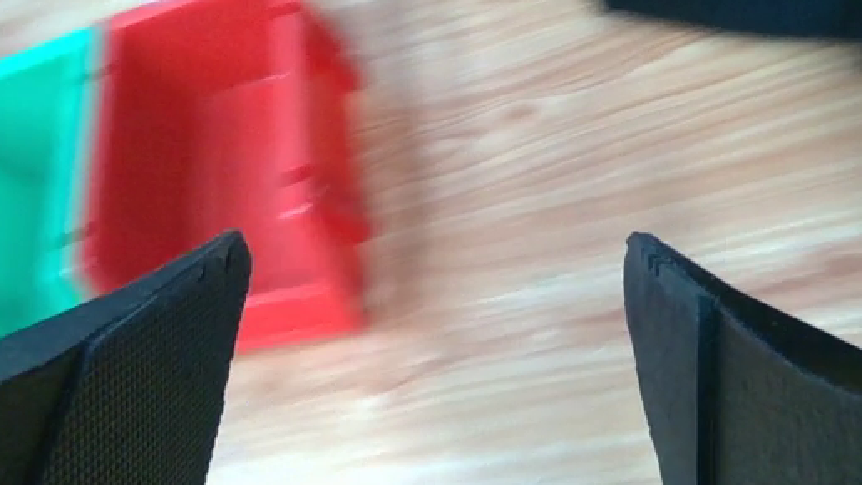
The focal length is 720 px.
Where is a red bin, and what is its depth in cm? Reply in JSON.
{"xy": [225, 151], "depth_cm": 41.6}
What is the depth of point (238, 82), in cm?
42.9
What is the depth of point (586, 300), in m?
0.319
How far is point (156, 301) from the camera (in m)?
0.103
